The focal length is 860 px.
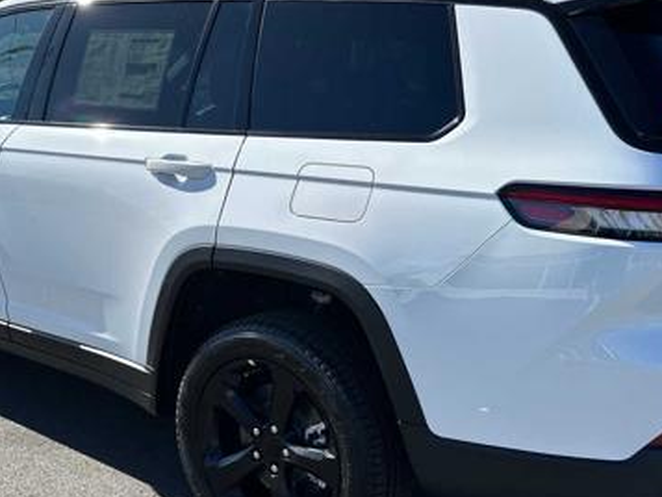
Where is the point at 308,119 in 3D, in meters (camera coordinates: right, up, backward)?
(-0.07, 0.41, -2.76)

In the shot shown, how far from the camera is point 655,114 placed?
233cm

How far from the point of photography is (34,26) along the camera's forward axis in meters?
3.70

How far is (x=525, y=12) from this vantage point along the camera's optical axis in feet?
8.01

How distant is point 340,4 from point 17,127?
1.53 metres

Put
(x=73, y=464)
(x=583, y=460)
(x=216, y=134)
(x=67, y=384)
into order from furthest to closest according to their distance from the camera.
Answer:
(x=67, y=384), (x=73, y=464), (x=216, y=134), (x=583, y=460)

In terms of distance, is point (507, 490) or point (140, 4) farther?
point (140, 4)

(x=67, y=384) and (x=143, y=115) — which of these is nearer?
(x=143, y=115)

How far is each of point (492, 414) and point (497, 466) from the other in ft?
0.50

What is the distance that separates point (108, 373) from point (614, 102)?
207 centimetres

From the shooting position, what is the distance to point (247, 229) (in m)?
2.73

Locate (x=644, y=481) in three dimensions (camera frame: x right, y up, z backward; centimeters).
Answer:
(81, -61, -227)

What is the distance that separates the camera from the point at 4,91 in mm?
3725

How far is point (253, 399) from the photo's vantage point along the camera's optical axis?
293 cm

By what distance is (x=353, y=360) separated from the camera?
2.65m

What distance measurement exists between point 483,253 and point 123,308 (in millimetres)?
1471

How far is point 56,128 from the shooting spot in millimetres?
3404

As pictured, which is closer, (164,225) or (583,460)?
(583,460)

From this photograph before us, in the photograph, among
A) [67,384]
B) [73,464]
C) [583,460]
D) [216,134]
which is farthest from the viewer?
[67,384]

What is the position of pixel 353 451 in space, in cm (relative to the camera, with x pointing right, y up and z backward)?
(7, -61, -258)

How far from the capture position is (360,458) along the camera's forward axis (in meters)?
2.57

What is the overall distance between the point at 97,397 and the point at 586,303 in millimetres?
2969

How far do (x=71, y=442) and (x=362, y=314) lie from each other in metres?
1.98
